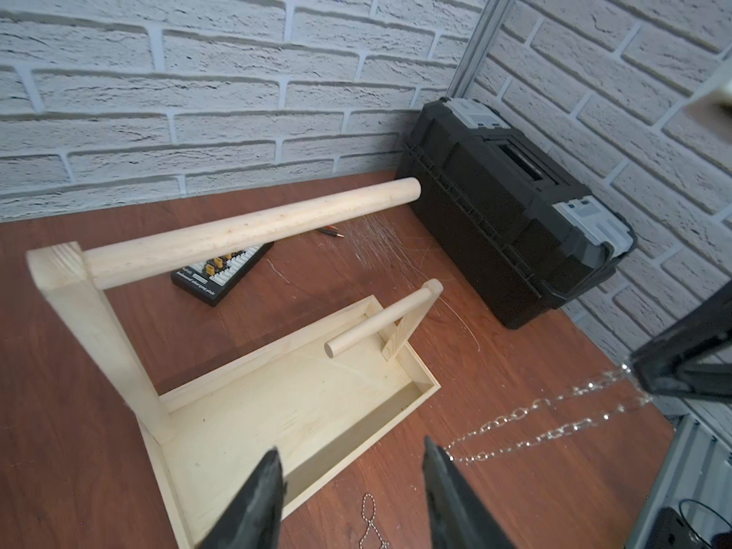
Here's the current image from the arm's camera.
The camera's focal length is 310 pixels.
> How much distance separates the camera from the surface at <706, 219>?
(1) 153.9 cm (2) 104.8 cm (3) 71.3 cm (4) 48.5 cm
4
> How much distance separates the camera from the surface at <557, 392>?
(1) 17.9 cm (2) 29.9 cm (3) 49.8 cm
3
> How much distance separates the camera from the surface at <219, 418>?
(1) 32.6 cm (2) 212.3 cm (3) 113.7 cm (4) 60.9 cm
1
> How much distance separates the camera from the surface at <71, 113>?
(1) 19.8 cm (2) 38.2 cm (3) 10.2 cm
2
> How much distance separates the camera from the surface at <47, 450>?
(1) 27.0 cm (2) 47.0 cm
1
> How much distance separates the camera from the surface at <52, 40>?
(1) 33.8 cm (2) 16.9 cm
1
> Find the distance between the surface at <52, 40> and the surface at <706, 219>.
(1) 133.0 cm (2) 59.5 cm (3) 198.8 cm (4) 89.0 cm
4
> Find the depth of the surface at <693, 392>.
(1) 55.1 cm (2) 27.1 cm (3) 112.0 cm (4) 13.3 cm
4
